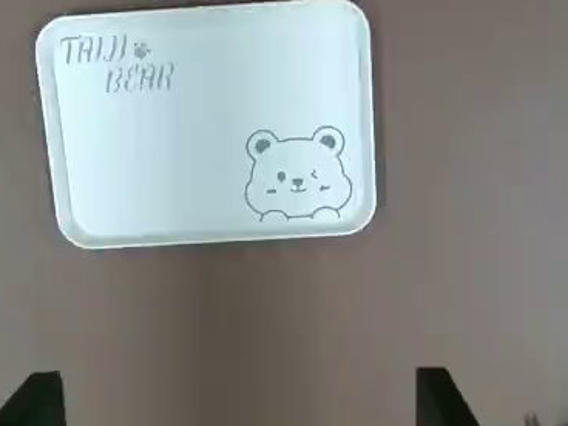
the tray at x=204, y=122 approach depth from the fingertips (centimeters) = 41.6
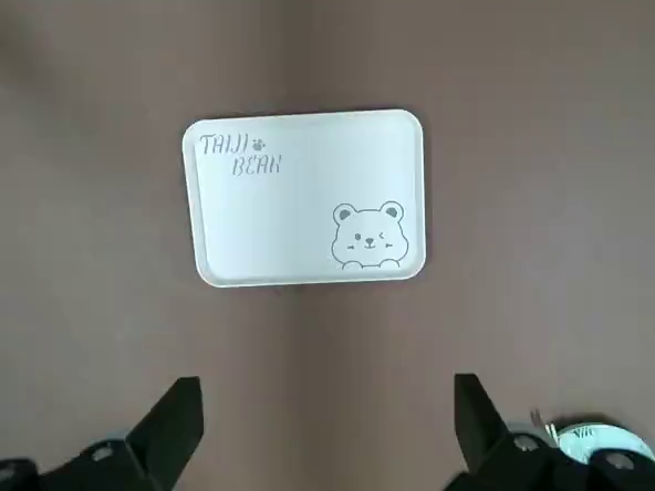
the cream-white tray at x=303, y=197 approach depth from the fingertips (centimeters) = 41.5
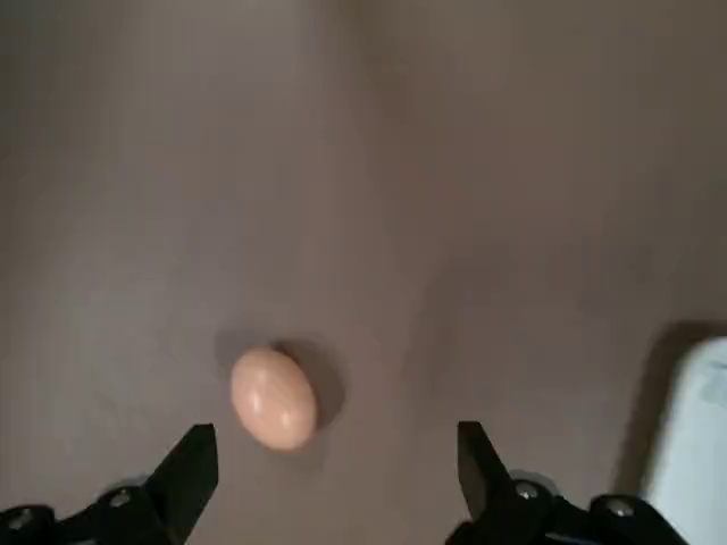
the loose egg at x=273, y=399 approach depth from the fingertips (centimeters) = 7.8
